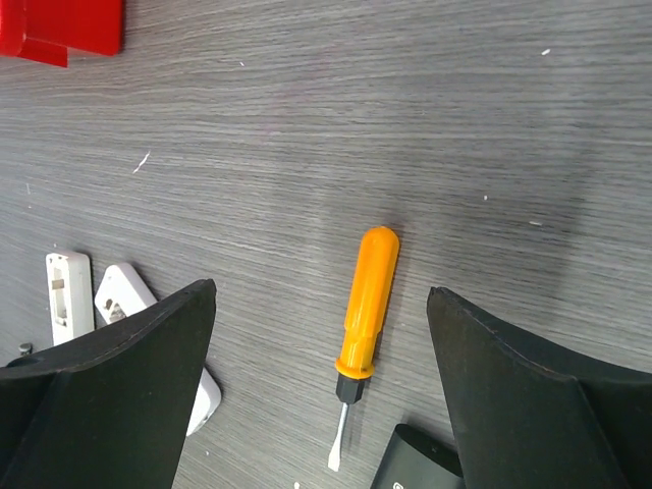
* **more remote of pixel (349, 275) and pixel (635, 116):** pixel (349, 275)
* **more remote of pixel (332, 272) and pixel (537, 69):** pixel (332, 272)
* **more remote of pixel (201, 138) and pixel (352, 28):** pixel (201, 138)
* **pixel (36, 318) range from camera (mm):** 411
